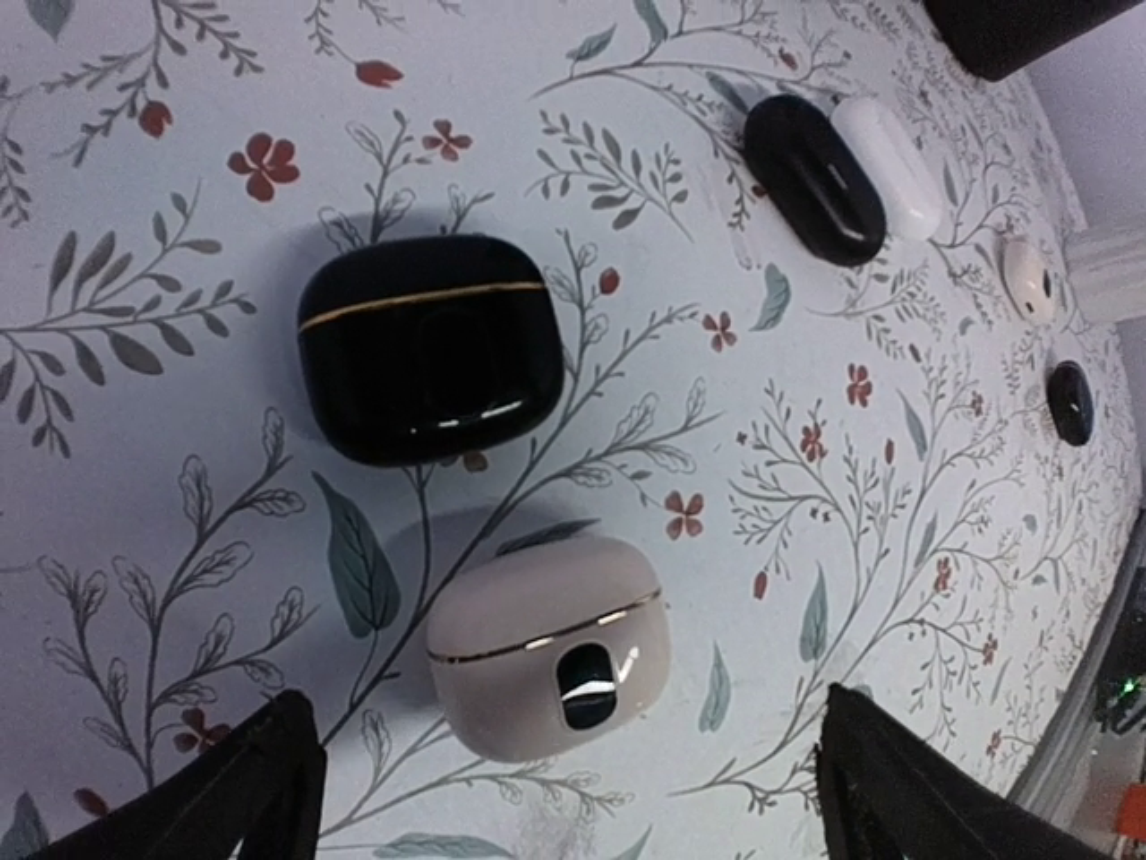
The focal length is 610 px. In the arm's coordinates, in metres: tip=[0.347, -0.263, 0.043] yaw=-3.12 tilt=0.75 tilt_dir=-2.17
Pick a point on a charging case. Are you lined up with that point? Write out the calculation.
Charging case: at (547, 640)
Spot straight below the gripper: (528, 704)
Gap right in the image ≈ 0.004 m
Gap up in the image ≈ 0.012 m
Image right, in the arm's axes = (cos(yaw), sin(yaw)) = (cos(-3.12), sin(-3.12)) = (-1.000, -0.022)
Image up, in the arm's axes = (-sin(yaw), cos(yaw)) = (0.022, -1.000)
Move = gap right * image right + gap up * image up = 0.004 * (-1.000, -0.022) + 0.012 * (0.022, -1.000) = (-0.004, -0.012) m
Target = tip + move = (0.347, -0.263) + (-0.004, -0.012) = (0.343, -0.275) m
Distance to move = sqrt((-0.004)^2 + (-0.012)^2) = 0.013 m
Lined up (within 0.02 m)? 0.013 < 0.02, so yes
